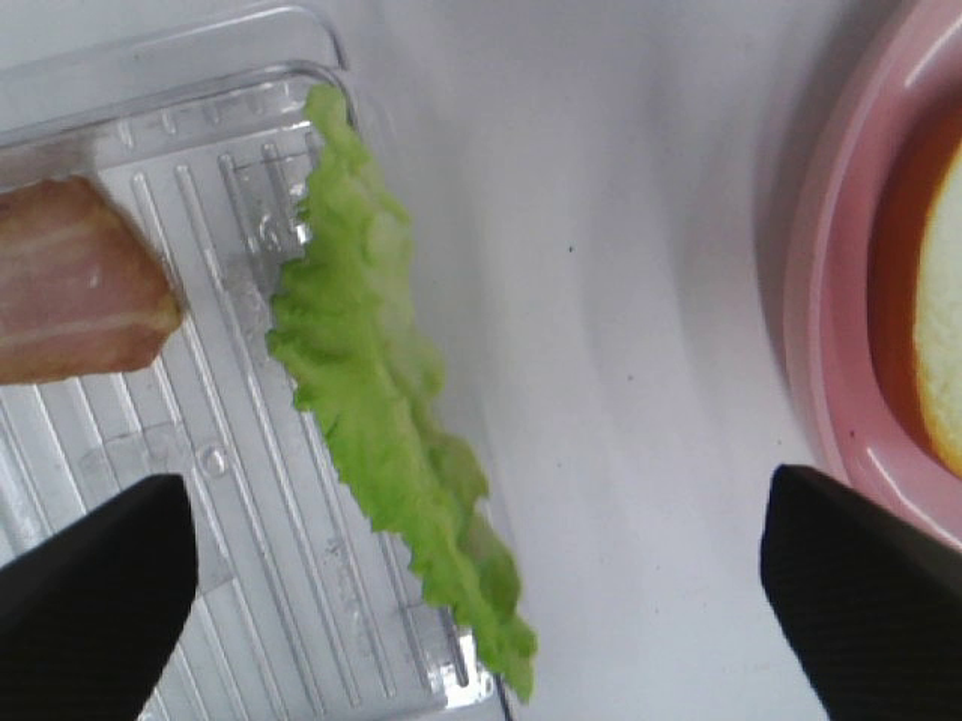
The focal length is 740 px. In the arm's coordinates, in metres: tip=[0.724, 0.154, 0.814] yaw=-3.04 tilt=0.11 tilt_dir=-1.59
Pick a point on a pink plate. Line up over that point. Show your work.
Pink plate: at (910, 68)
Spot straight below the gripper: (468, 360)
Error right in the picture ≈ 0.107 m
Error up in the picture ≈ 0.078 m
Picture right, in the arm's axes = (cos(yaw), sin(yaw)) = (cos(-3.04), sin(-3.04)) = (-0.995, -0.101)
Picture up, in the arm's axes = (-sin(yaw), cos(yaw)) = (0.101, -0.995)
Move = error right * picture right + error up * picture up = 0.107 * (-0.995, -0.101) + 0.078 * (0.101, -0.995) = (-0.099, -0.088) m
Target = tip + move = (0.724, 0.154) + (-0.099, -0.088) = (0.625, 0.066) m
Length of the move = sqrt((-0.099)^2 + (-0.088)^2) = 0.132 m
Lined up before the move (within 0.02 m)? 0.132 >= 0.02, so no
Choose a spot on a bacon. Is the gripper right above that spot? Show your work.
Bacon: at (87, 304)
Spot straight below the gripper: (468, 360)
Error right in the picture ≈ -0.097 m
Error up in the picture ≈ 0.017 m
Picture right, in the arm's axes = (cos(yaw), sin(yaw)) = (cos(-3.04), sin(-3.04)) = (-0.995, -0.101)
Picture up, in the arm's axes = (-sin(yaw), cos(yaw)) = (0.101, -0.995)
Move = error right * picture right + error up * picture up = -0.097 * (-0.995, -0.101) + 0.017 * (0.101, -0.995) = (0.098, -0.007) m
Target = tip + move = (0.724, 0.154) + (0.098, -0.007) = (0.822, 0.147) m
Length of the move = sqrt(0.098^2 + (-0.007)^2) = 0.098 m
Lined up (within 0.02 m)? 0.098 >= 0.02, so no
